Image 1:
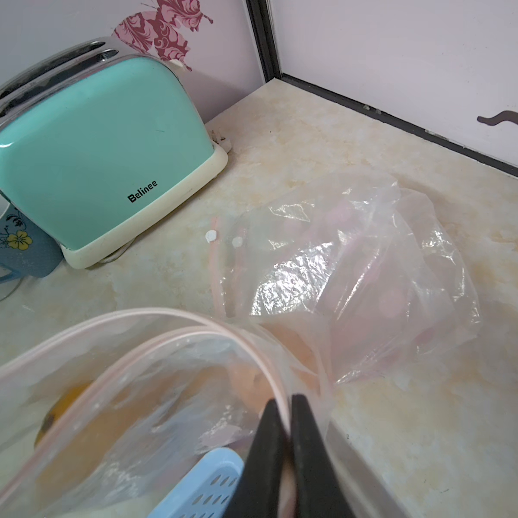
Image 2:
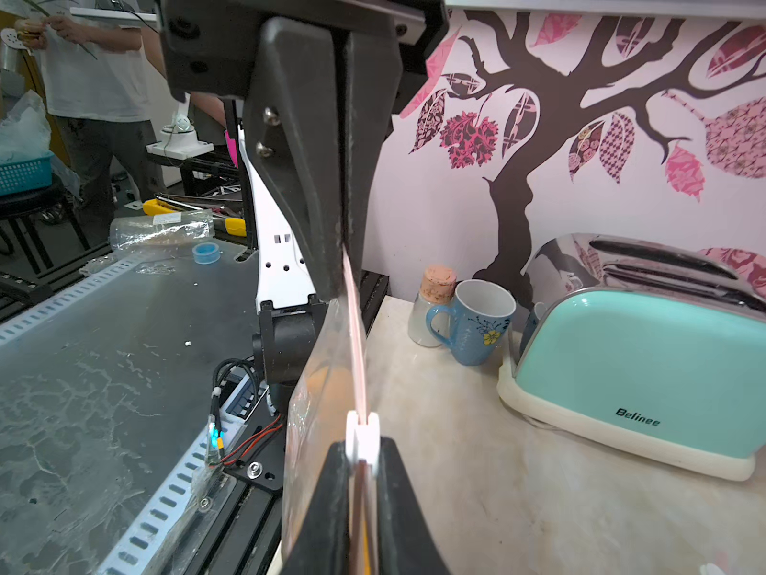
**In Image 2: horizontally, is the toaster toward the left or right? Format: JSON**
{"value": "right"}

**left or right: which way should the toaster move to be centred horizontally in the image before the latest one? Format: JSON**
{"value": "right"}

